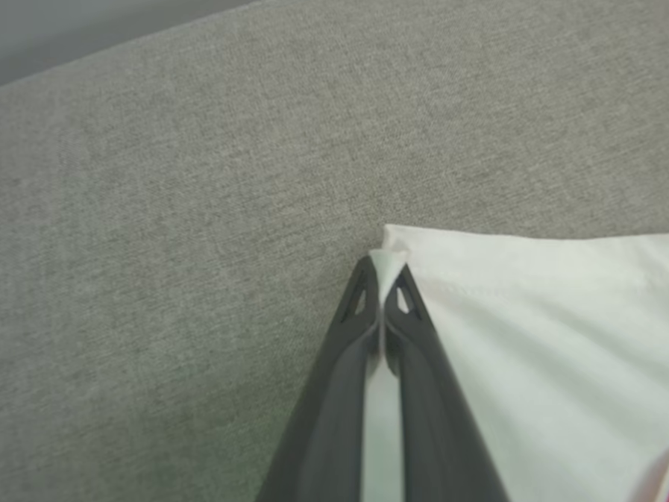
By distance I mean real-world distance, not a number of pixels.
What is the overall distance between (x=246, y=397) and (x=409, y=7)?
15.3 cm

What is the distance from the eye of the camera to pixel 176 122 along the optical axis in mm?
128

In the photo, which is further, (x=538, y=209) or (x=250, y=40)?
(x=250, y=40)

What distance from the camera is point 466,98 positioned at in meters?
0.126

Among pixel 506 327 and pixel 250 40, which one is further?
pixel 250 40

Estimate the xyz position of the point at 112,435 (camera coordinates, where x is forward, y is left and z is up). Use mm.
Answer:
(108, 63, -53)

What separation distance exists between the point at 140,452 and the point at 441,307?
9.6 cm

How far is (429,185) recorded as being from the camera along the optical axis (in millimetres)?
119

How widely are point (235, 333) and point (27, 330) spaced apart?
6.3 centimetres

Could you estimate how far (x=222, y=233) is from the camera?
11.8cm

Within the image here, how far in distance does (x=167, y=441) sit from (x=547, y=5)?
20.8 cm

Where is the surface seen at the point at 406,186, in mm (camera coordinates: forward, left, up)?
(119, -24, 22)

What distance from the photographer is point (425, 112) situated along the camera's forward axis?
12.5 cm

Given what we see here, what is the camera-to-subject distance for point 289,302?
0.369 ft

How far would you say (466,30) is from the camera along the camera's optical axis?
13.4 centimetres

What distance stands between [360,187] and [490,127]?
0.052m

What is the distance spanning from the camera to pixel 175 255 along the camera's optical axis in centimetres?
11.7

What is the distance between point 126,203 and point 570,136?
0.153m

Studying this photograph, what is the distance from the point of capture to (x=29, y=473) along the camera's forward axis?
107 millimetres

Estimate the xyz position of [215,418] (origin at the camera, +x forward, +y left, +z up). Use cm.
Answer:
(10.8, 3.4, -4.8)
